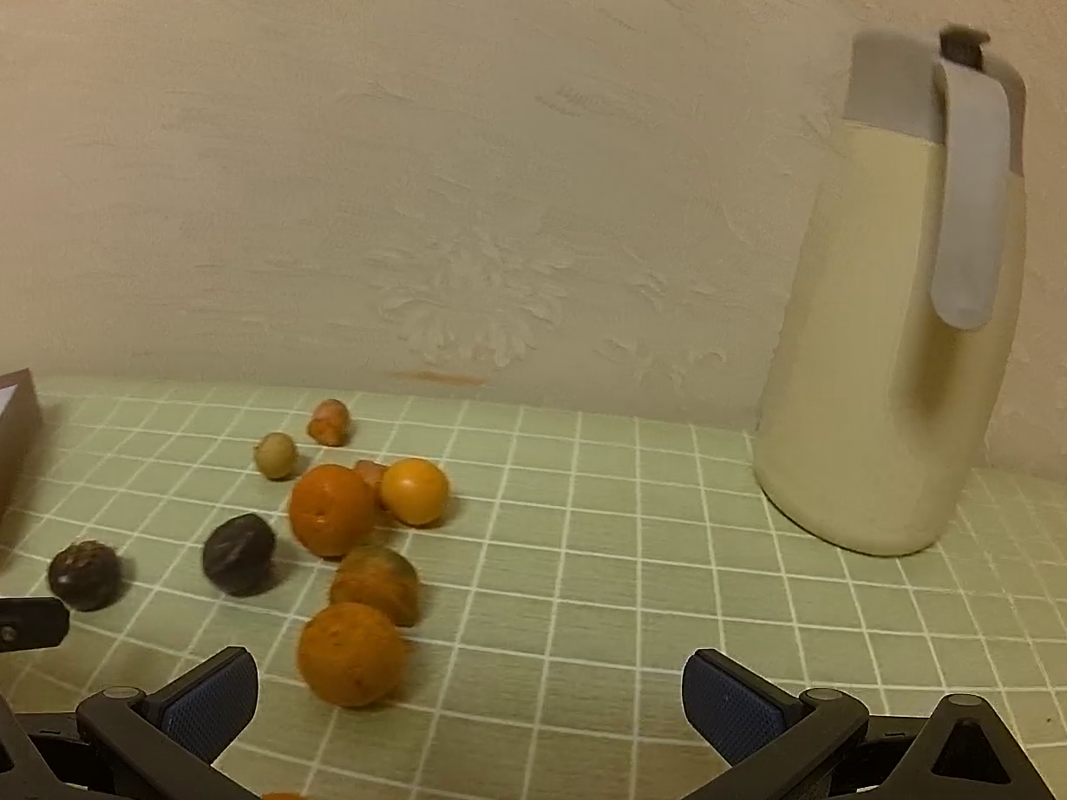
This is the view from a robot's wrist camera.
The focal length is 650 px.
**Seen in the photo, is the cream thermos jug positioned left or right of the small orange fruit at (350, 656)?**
right

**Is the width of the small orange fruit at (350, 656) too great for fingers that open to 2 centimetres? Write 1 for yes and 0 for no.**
1

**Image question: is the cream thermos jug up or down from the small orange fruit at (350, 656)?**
up

